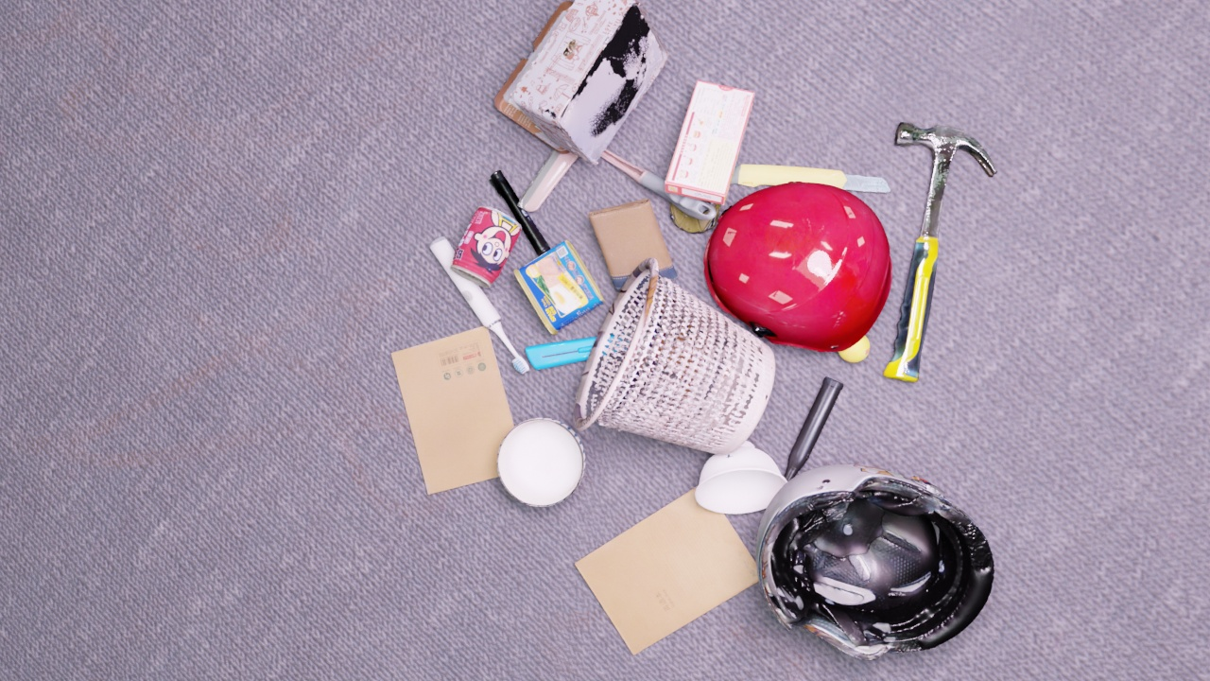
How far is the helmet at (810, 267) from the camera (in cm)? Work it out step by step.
Edge pixels: (704, 267), (892, 267)
Actual size across the view ≈ 22.9 cm
Size in pixels = 892 − 704 = 188 px
Focal length ≈ 870 px
Depth = focal length × actual size ÷ size in pixels = 870 × 22.9 ÷ 188 = 106.0 cm
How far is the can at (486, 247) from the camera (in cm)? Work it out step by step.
Edge pixels: (501, 212), (468, 278)
Actual size across the view ≈ 9.9 cm
Size in pixels = √((501 − 468)² + (278 − 212)²) = 74 px
Depth = focal length × actual size ÷ size in pixels = 870 × 9.9 ÷ 74 = 116.4 cm
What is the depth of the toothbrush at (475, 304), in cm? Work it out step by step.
Edge pixels: (435, 239), (527, 372)
Actual size across the view ≈ 22.2 cm
Size in pixels = √((527 − 435)² + (372 − 239)²) = 162 px
Depth = focal length × actual size ÷ size in pixels = 870 × 22.2 ÷ 162 = 119.2 cm
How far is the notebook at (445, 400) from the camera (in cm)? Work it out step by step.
Edge pixels: (440, 338), (478, 482)
Actual size across the view ≈ 20.8 cm
Size in pixels = √((478 − 440)² + (482 − 338)²) = 149 px
Depth = focal length × actual size ÷ size in pixels = 870 × 20.8 ÷ 149 = 121.4 cm
